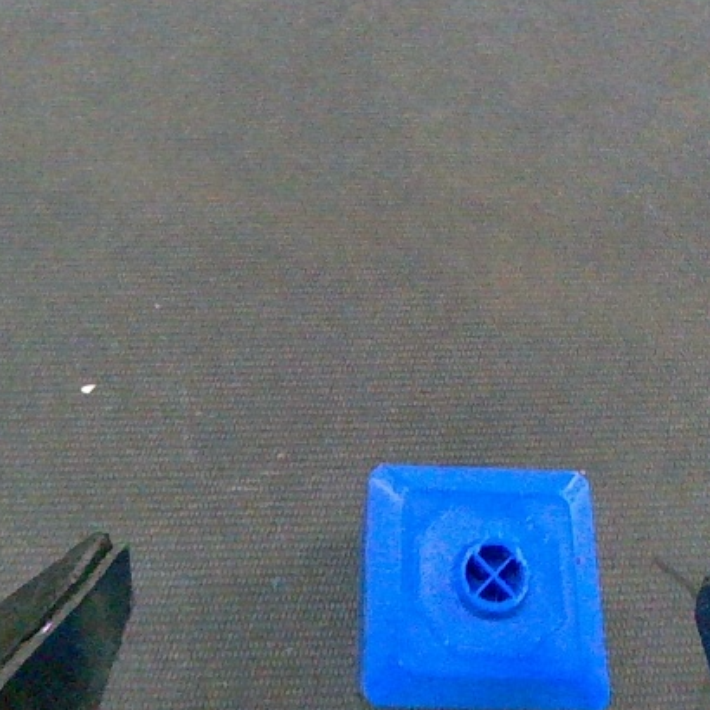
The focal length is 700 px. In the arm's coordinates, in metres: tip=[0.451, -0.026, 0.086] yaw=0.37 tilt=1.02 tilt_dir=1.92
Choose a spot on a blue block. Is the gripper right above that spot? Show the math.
Blue block: at (485, 589)
Where the gripper would land: (407, 587)
Gap right in the image ≈ 0.014 m
Gap up in the image ≈ -0.001 m
Image right, in the arm's axes = (cos(yaw), sin(yaw)) = (cos(0.37), sin(0.37)) = (0.932, 0.362)
Image up, in the arm's axes = (-sin(yaw), cos(yaw)) = (-0.362, 0.932)
Move = gap right × image right + gap up × image up = 0.014 × (0.932, 0.362) + (-0.001) × (-0.362, 0.932) = (0.013, 0.004) m
Target = tip + move = (0.451, -0.026) + (0.013, 0.004) = (0.464, -0.022) m
Length of the move = √(0.013² + 0.004²) = 0.014 m
Lined up (within 0.02 m)? 0.014 < 0.02, so yes
